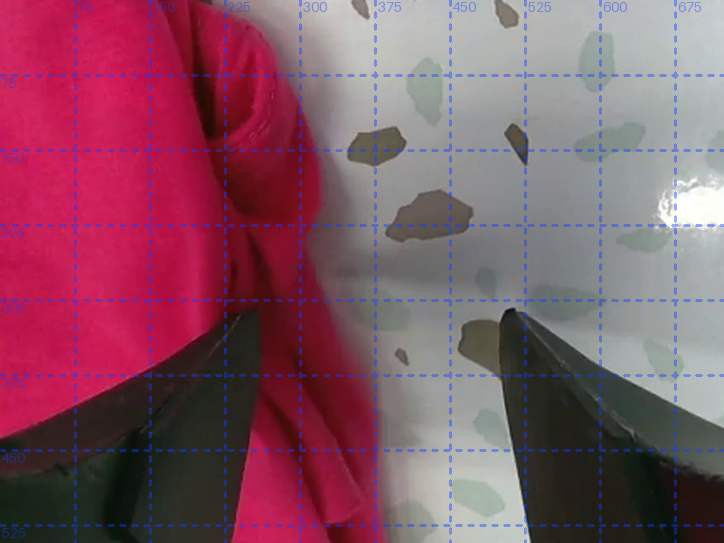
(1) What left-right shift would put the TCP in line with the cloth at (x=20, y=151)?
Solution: 84 mm to the left to line up with the cloth at (x=20, y=151).
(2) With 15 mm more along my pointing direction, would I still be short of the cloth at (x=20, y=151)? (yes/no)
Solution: yes
